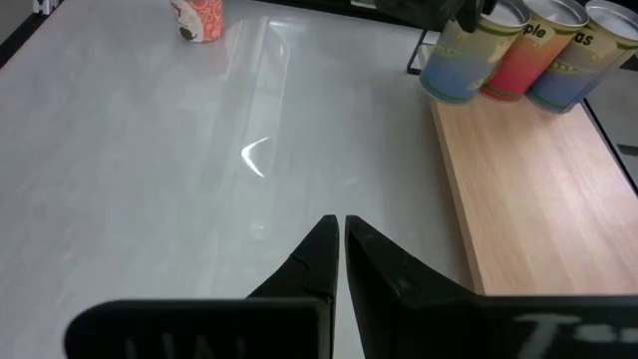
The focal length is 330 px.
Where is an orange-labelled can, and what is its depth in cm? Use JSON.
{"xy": [197, 19], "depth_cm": 40.5}
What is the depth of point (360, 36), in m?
0.494
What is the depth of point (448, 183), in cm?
36.0
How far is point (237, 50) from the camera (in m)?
0.436
